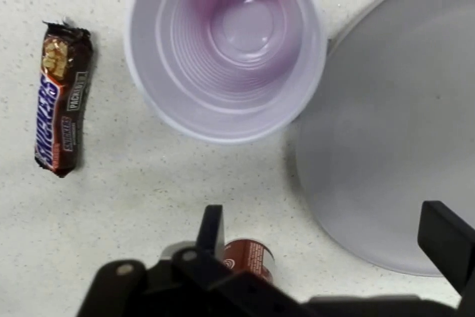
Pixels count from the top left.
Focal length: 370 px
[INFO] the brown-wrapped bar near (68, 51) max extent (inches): 5
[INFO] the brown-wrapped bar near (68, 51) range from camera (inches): 11
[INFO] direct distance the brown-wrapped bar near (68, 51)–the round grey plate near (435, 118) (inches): 11
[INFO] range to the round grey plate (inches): 11
